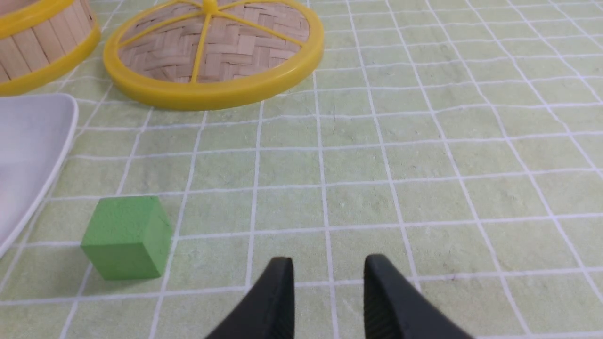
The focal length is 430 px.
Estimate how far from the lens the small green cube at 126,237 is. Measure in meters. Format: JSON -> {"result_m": 0.229}
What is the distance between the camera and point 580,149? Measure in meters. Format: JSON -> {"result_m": 0.323}
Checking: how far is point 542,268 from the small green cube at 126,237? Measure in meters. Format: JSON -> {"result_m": 0.234}
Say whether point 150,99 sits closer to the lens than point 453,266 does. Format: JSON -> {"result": false}
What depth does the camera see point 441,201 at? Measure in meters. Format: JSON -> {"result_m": 0.288}
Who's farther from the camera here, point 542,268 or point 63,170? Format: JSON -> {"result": "point 63,170"}
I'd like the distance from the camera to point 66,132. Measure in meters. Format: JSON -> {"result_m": 0.324}
